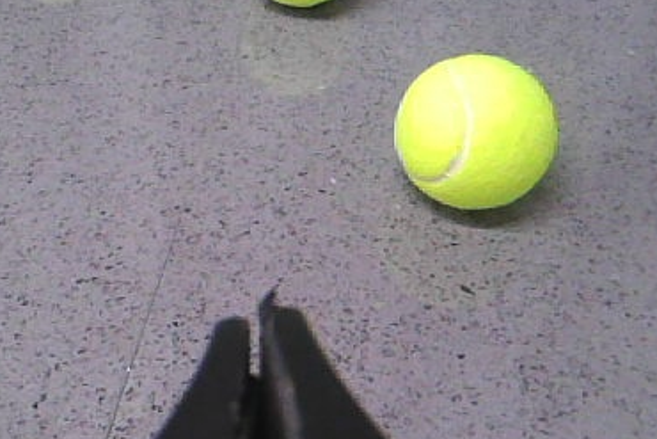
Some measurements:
[request] Tell me how wide the tennis ball near (476, 125) is.
(1) 0.07 m
(2) 0.10 m
(3) 0.16 m
(4) 0.25 m
[reply] 1
[request] Depth of the tennis ball near (476, 125) from the viewer?
(1) 0.20 m
(2) 0.62 m
(3) 0.35 m
[reply] 3
